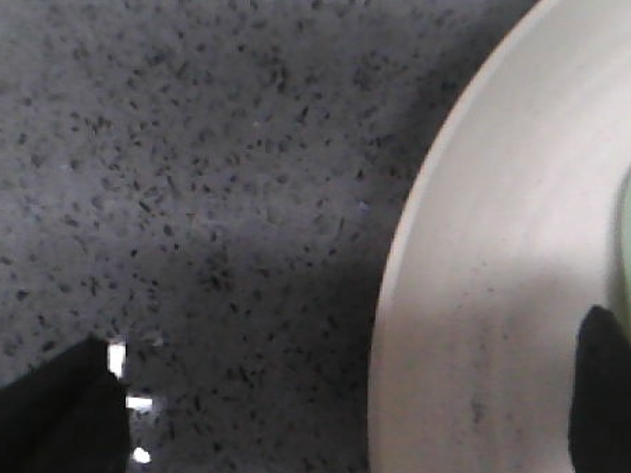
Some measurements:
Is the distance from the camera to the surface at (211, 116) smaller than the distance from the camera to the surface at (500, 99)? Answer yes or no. no
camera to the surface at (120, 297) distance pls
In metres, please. 0.163
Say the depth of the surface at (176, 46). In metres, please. 0.165
